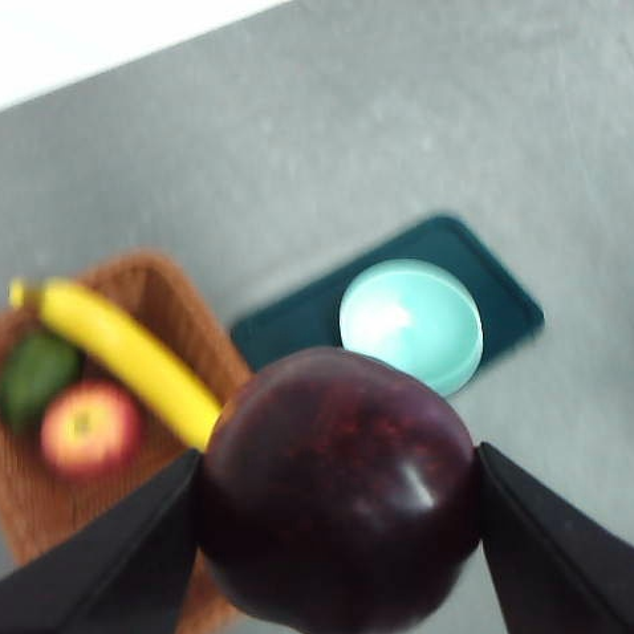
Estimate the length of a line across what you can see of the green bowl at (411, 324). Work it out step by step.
Physical size ≈ 12.7 cm
Edge pixels: (347, 286), (482, 351)
Size in the image = √((482 - 347)² + (351 - 286)²) = 150 px
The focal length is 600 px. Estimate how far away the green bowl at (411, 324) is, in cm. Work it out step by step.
Distance = focal length × physical size / size in the image = 600 × 12.7 / 150 = 50.8 cm
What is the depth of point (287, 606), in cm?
11.1
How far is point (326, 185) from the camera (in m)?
0.64
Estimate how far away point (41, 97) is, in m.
0.66
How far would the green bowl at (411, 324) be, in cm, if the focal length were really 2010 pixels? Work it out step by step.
Distance = focal length × physical size / size in the image = 2010 × 12.7 / 150 = 170.2 cm
